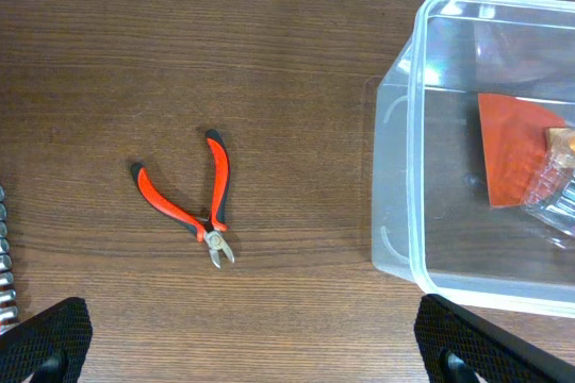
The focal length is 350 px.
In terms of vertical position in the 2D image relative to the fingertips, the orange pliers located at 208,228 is further up.
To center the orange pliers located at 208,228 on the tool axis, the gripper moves 3.8 centimetres left and 7.4 centimetres down.
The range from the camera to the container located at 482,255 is 28.3 centimetres.
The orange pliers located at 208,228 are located 18.4 centimetres from the end effector's fingertips.
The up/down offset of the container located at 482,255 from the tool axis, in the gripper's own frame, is 9.9 centimetres down.
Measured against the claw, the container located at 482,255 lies right.
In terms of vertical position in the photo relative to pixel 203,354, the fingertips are further up.
